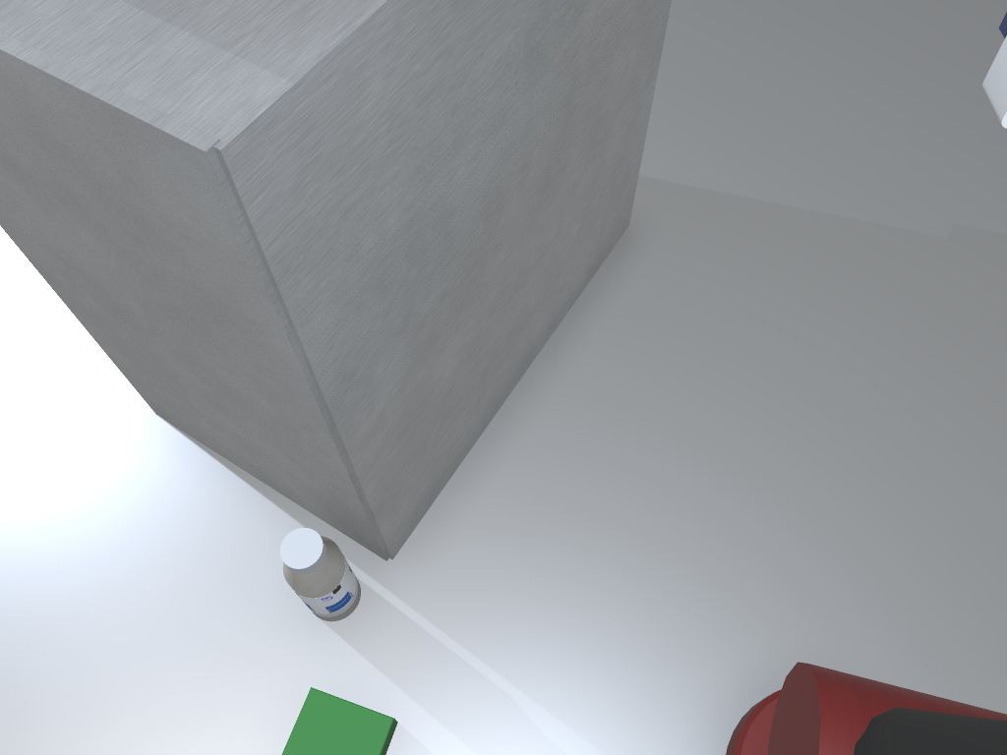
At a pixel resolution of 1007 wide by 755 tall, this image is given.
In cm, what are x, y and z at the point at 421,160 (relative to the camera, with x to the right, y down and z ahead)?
(-4.2, -11.0, 40.3)

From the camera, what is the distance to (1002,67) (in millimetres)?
430

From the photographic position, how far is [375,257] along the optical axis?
1.336 feet

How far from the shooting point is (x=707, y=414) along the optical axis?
743mm

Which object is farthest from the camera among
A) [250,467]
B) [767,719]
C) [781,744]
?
[250,467]

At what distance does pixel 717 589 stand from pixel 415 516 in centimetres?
26.0

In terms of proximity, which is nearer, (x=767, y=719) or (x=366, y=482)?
(x=366, y=482)

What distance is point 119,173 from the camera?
1.101ft

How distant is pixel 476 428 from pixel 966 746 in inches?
17.65

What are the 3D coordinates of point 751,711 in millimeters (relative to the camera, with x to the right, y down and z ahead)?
(183, 246, 586)

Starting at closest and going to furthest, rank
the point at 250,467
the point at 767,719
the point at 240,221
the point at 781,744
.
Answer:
the point at 240,221
the point at 781,744
the point at 767,719
the point at 250,467

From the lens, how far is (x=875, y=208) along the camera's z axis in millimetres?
870

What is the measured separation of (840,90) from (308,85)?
857 millimetres

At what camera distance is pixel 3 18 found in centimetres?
31.6

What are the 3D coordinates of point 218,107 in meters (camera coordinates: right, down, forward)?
(-0.103, -0.098, 0.288)

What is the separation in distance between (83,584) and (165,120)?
0.52m

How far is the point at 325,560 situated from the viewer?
570 mm

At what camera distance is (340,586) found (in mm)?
598

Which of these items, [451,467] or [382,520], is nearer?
[382,520]

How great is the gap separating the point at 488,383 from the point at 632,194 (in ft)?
0.90

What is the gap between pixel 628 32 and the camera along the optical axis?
1.905 ft

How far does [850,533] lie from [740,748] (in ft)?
0.71
